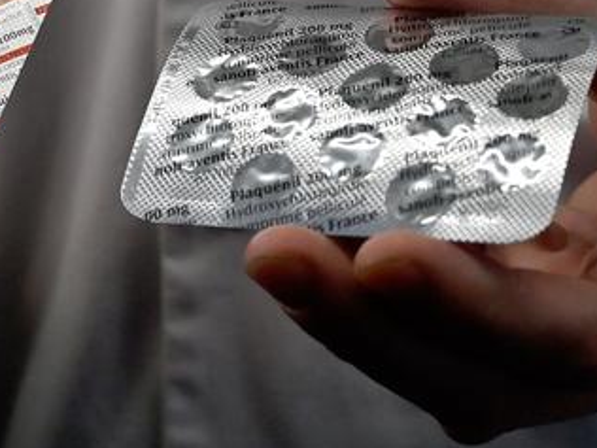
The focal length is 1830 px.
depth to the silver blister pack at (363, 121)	40.3 centimeters
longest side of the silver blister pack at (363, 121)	9.7 centimeters
